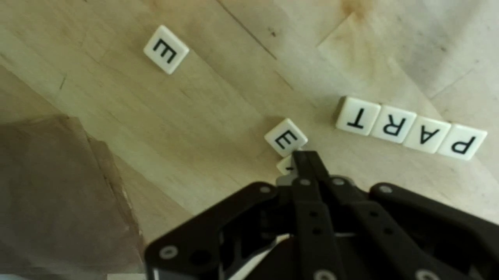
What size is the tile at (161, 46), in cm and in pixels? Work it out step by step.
Real span ≈ 1.9 cm
Endpoints: (151, 37), (180, 62)
Span in pixels = √((180 − 151)² + (62 − 37)²) = 38 px
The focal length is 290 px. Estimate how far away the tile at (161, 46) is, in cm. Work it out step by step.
Depth = focal length × real span ÷ span in pixels = 290 × 1.9 ÷ 38 = 14.5 cm
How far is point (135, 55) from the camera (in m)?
0.161
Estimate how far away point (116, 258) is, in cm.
23.9
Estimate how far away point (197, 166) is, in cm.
19.0
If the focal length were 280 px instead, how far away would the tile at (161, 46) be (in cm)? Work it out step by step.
Depth = focal length × real span ÷ span in pixels = 280 × 1.9 ÷ 38 = 14.0 cm
